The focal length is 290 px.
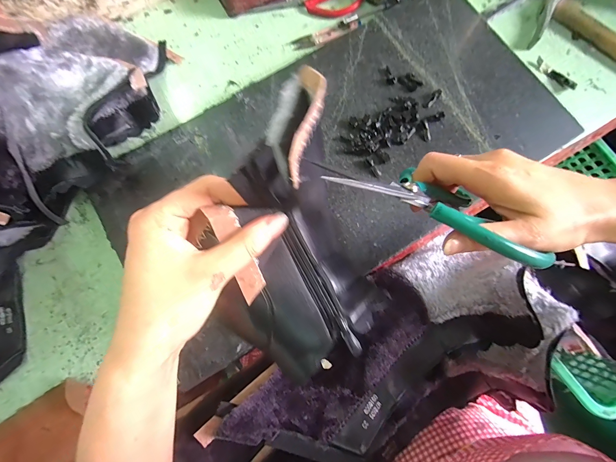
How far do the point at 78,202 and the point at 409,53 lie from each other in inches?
19.59

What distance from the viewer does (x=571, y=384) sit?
471mm

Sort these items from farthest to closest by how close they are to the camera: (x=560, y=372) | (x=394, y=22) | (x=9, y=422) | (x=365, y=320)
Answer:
(x=560, y=372), (x=394, y=22), (x=9, y=422), (x=365, y=320)

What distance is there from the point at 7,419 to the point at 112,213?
26.2 cm

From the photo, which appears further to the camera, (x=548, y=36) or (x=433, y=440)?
(x=548, y=36)

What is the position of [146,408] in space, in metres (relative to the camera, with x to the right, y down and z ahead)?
(-0.098, 0.107, 0.175)

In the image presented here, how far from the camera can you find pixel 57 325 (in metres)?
0.359

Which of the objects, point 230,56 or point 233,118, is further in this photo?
point 230,56

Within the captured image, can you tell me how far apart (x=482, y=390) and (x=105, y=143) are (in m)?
0.574

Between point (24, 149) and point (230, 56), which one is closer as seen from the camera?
point (24, 149)

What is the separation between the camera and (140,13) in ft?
1.496

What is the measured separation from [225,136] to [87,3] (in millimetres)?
292

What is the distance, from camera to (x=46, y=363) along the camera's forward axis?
1.144 feet

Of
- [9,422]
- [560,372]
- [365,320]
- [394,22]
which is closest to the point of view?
[365,320]

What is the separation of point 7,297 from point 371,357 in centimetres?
44.4

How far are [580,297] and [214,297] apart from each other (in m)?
0.581

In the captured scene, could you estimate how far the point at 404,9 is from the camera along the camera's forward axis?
16.51 inches

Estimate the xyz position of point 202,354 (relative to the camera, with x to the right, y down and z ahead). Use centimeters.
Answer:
(-12.0, 14.0, 33.0)

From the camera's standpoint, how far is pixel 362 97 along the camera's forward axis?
0.392 m

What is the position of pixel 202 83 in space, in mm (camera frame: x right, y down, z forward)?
(-157, -219, 430)

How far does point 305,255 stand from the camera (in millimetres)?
199

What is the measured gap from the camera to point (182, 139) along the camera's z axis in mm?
381

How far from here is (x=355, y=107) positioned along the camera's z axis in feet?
1.276
